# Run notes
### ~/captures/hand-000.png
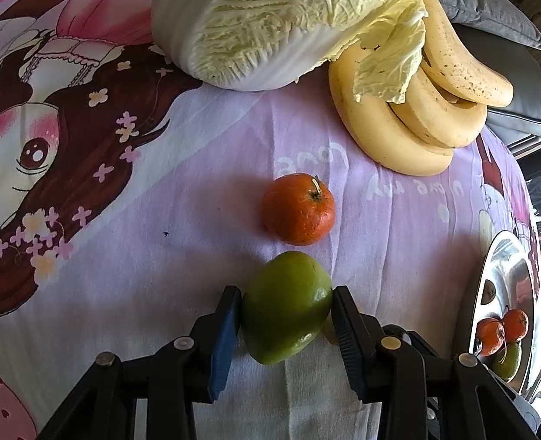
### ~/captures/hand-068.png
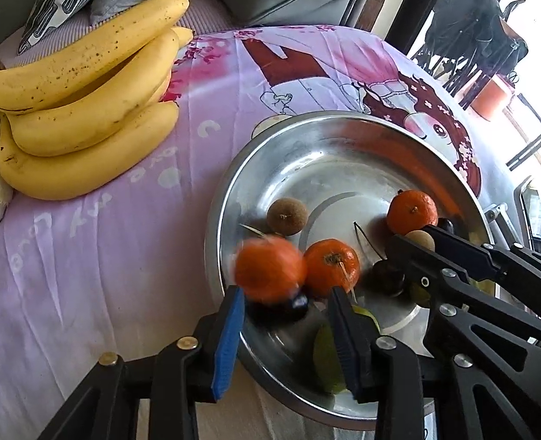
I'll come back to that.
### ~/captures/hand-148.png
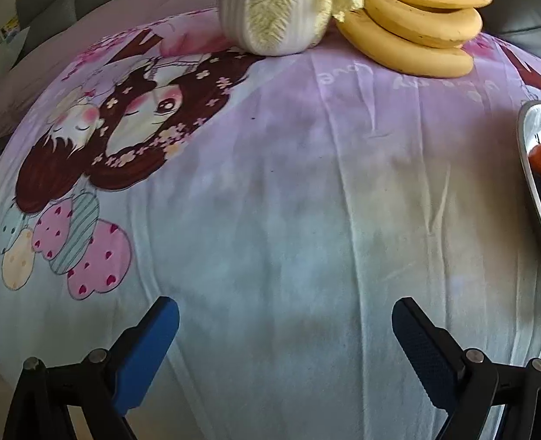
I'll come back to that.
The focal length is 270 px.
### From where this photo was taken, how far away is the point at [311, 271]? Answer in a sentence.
It's about 14.5 cm away.

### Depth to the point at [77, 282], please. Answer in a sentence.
Its depth is about 16.1 cm.

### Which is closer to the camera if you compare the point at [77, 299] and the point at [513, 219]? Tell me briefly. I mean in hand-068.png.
Should be the point at [77, 299].

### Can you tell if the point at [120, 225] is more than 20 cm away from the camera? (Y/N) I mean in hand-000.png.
N.

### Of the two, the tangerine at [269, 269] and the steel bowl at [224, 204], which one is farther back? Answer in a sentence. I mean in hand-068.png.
That would be the steel bowl.

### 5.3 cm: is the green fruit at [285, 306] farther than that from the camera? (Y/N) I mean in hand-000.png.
Y.

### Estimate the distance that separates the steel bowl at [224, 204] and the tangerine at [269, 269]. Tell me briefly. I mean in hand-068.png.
5.0 cm

